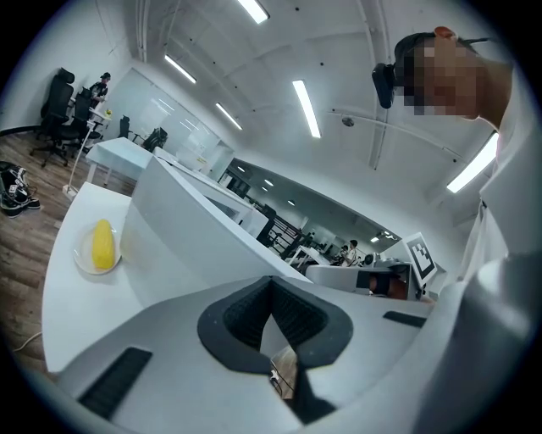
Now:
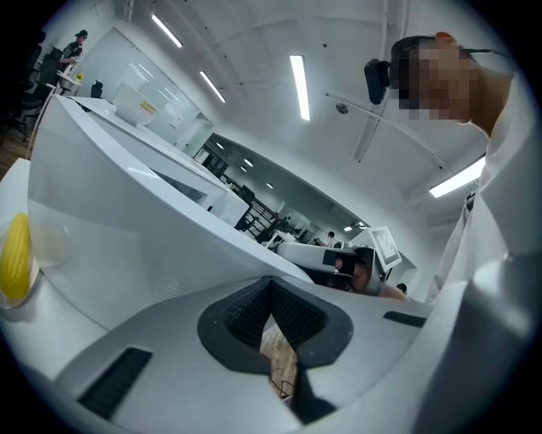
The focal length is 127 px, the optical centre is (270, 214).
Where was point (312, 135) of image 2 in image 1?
[324, 150]
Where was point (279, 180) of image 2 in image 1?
[299, 197]
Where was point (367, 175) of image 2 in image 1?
[385, 182]
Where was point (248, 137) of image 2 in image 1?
[266, 160]
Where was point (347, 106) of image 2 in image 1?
[352, 119]
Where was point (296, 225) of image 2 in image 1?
[321, 240]
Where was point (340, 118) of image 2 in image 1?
[348, 131]
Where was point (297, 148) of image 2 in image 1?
[313, 165]
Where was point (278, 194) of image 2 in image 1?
[300, 211]
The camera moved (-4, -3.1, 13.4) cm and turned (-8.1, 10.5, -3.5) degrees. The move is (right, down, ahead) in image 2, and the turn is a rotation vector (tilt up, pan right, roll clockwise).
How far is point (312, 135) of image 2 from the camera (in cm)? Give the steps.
Match in image 1: (324, 150)
Lens distortion: too large to triangulate
Depth by eye ≈ 314.2 cm
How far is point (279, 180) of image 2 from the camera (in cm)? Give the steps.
Match in image 1: (299, 197)
Lens distortion: small
Corrected for the turn = (299, 197) rotated by (8.1, -10.5, 3.5) degrees = (277, 180)
Shift in x = 277 − 279 = -2 px, too small to triangulate
Depth by eye ≈ 495.0 cm
